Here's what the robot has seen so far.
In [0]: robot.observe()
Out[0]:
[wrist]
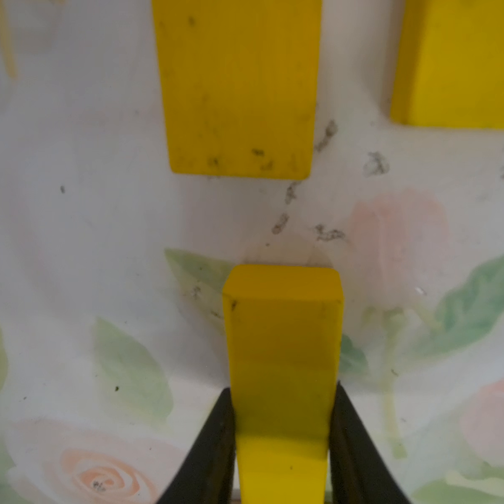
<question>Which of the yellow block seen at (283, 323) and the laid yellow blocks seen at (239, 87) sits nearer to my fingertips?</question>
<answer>the yellow block</answer>
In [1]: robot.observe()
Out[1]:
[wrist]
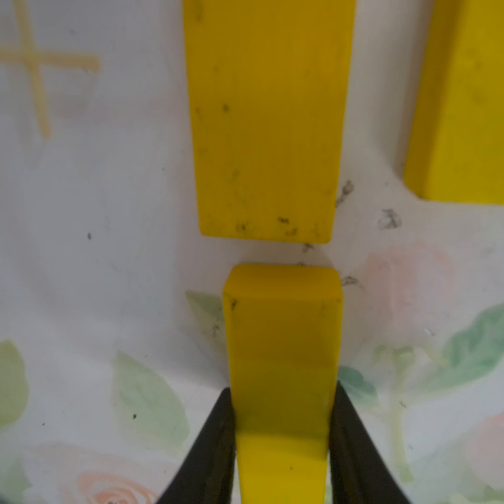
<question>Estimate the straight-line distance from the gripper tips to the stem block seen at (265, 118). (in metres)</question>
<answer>0.084 m</answer>
